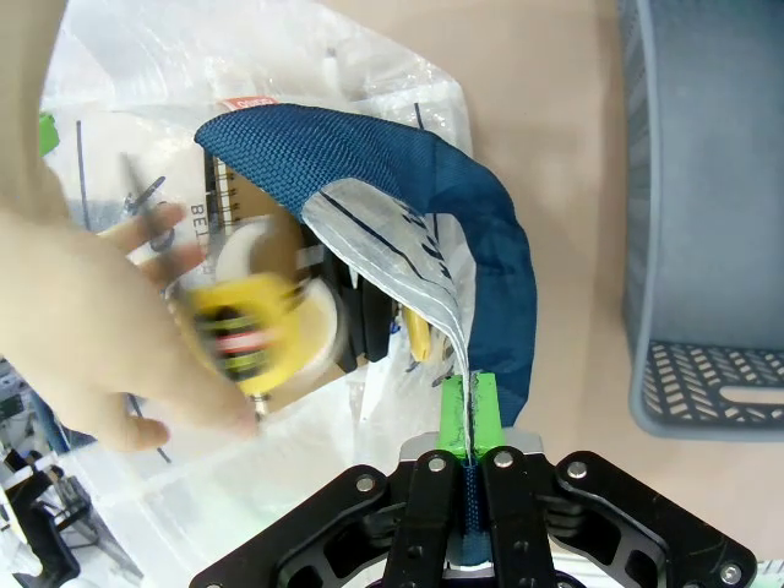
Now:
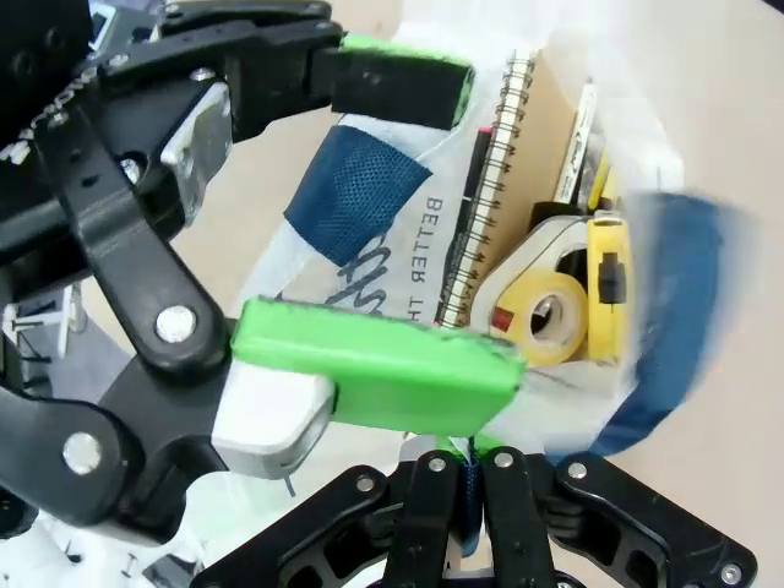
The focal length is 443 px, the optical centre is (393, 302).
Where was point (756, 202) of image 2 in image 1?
[570, 50]
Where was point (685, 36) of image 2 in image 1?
out of view
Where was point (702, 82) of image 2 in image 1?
out of view
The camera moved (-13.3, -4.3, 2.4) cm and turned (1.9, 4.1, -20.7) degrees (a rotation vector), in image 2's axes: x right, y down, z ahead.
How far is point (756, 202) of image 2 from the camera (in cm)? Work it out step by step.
Match in image 1: (570, 50)
Lens distortion: too large to triangulate
Estimated depth ≈ 27.7 cm
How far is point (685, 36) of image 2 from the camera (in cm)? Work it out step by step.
Match in image 1: out of view, so can't triangulate
Estimated depth ≈ 27.1 cm
